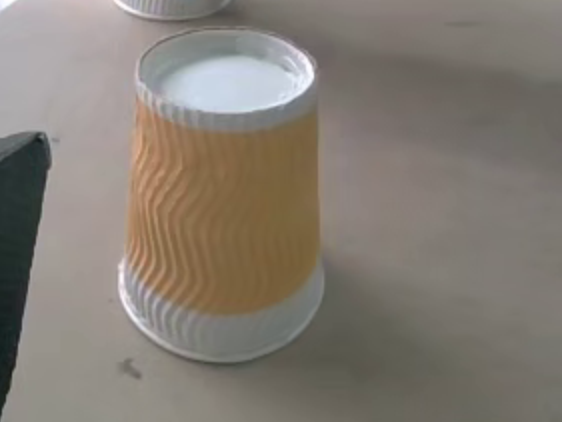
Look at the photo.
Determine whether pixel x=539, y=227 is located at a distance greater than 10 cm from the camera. yes
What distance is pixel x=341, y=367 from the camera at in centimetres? 25.5 cm
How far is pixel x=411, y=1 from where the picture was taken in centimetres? 46.8 cm
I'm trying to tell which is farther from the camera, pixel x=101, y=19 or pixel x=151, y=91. pixel x=101, y=19
